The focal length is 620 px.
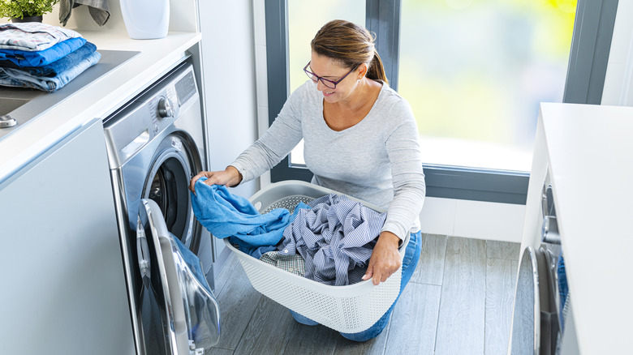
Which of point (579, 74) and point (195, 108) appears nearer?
point (195, 108)

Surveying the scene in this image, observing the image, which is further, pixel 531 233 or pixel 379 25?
pixel 379 25

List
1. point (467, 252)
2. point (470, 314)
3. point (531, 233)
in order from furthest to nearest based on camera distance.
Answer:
1. point (467, 252)
2. point (470, 314)
3. point (531, 233)

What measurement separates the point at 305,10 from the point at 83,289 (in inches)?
61.4

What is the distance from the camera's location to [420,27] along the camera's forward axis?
7.93 feet

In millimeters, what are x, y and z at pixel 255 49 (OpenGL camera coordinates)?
(-255, 534, -2561)

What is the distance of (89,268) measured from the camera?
1360mm

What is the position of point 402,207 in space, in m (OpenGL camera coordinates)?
(0.24, -0.08, -1.71)

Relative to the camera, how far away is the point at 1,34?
1448 mm

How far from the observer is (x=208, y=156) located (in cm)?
207

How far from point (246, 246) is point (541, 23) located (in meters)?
1.43

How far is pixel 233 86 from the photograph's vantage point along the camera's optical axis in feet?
7.61

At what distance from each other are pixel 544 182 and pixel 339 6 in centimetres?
141

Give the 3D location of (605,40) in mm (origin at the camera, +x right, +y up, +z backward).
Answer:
(1041, 496, -2225)

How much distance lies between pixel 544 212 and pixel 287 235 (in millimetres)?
711

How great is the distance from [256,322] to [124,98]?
950 millimetres

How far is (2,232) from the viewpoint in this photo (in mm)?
1064

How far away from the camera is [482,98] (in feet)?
8.12

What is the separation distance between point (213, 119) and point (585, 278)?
156cm

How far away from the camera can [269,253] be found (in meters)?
1.64

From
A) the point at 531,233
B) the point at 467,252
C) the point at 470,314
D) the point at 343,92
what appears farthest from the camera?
the point at 467,252

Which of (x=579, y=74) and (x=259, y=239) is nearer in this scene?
(x=259, y=239)

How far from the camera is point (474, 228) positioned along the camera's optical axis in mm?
2617
